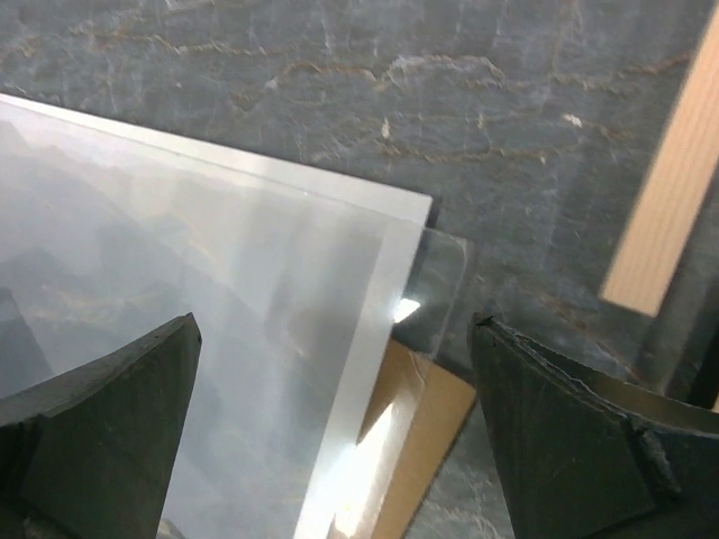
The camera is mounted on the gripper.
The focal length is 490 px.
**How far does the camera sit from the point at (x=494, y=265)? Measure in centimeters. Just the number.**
15.4

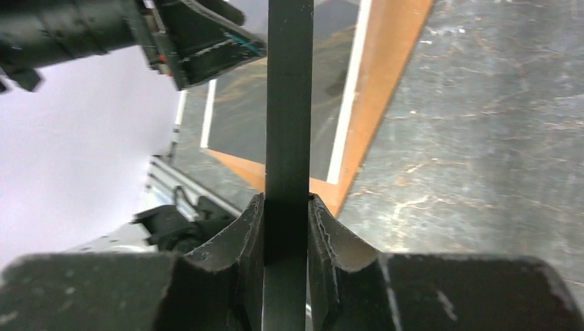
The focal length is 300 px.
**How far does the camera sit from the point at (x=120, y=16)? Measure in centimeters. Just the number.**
22.9

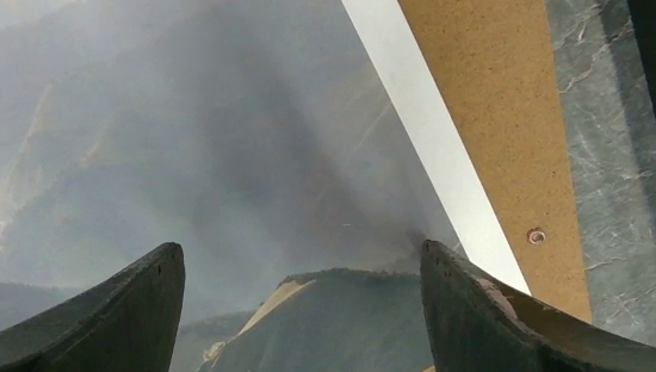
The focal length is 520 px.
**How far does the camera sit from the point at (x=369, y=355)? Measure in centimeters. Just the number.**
17.7

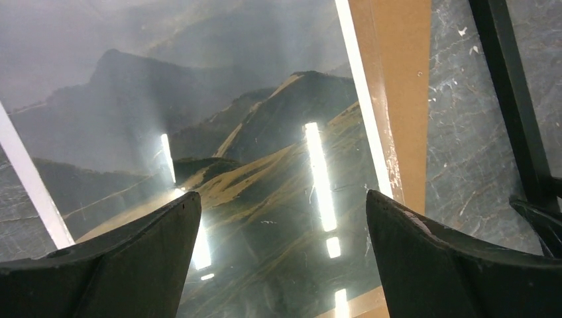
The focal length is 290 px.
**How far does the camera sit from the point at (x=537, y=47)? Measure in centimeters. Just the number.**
32.5

